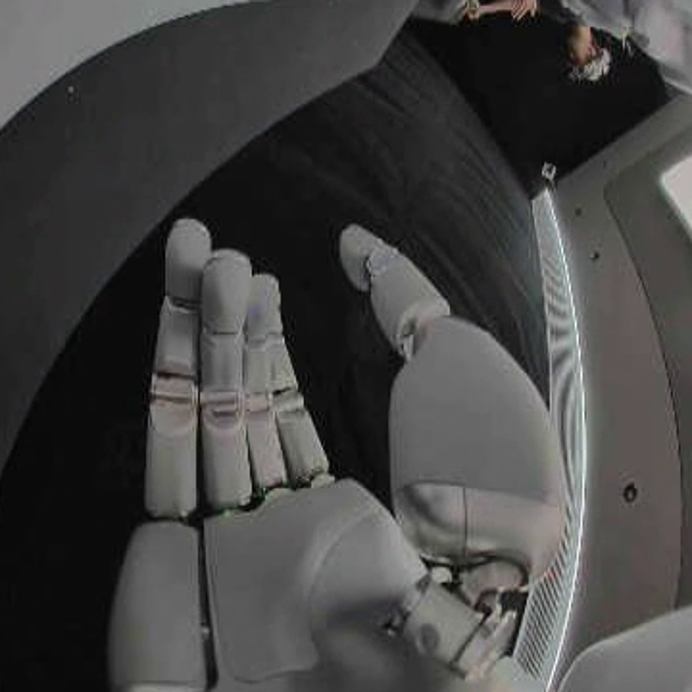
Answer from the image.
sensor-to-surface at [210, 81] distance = 161 millimetres
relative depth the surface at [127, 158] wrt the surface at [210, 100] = -47 millimetres
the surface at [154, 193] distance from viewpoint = 198 millimetres
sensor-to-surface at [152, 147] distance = 153 millimetres
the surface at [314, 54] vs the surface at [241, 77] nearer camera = the surface at [241, 77]
